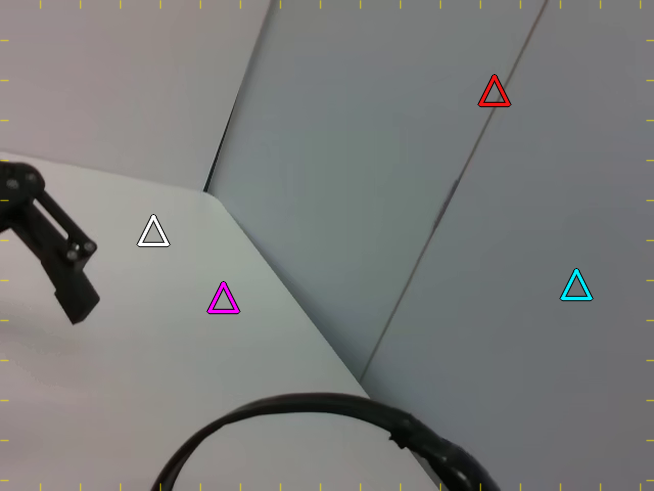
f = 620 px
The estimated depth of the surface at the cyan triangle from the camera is four hundred twenty millimetres.
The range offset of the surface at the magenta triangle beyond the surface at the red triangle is one hundred seventeen millimetres.
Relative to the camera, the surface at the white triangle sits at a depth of six hundred eighty-three millimetres.
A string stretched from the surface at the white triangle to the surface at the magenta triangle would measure one hundred thirty-four millimetres.
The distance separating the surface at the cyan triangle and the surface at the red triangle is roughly one hundred seventy millimetres.
